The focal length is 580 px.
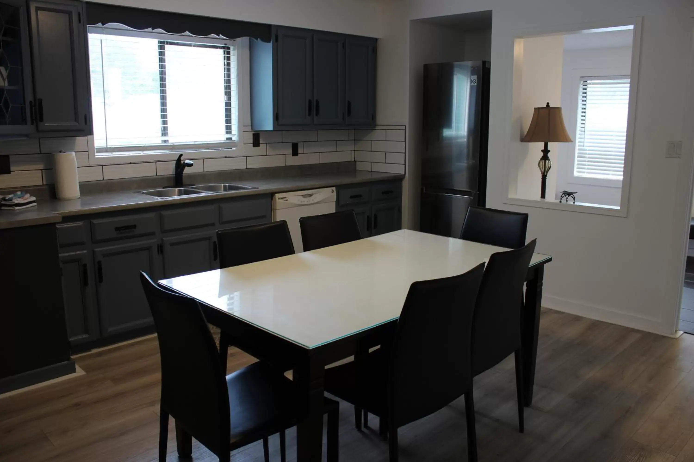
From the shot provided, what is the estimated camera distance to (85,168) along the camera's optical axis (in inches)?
151

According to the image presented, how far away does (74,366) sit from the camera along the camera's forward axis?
319cm

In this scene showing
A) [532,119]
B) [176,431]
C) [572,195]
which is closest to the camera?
[176,431]

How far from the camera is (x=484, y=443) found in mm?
2537

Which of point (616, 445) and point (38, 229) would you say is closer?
point (616, 445)

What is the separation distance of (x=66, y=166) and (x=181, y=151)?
958mm

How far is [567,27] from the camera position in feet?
13.3

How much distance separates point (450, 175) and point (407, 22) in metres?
1.38

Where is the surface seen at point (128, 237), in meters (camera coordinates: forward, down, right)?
(3.47, 0.04, -1.31)

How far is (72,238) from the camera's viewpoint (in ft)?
10.6

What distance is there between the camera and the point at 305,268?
101 inches

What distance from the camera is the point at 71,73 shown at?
3406 mm

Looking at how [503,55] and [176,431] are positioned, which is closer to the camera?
[176,431]

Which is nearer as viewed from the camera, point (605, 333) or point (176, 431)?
point (176, 431)

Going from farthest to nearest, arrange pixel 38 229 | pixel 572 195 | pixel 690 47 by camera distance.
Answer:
pixel 572 195 → pixel 690 47 → pixel 38 229

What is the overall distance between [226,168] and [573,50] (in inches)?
207

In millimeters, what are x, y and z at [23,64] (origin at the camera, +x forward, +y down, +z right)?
(3193, -914, -1776)

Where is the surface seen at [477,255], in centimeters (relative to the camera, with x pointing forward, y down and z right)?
(281, 12, 63)

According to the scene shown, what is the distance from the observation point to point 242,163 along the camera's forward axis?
4730 mm

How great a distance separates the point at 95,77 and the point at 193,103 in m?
0.76

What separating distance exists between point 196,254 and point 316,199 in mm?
1072

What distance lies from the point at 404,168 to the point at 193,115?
1885 millimetres

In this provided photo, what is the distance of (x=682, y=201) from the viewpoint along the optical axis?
365cm
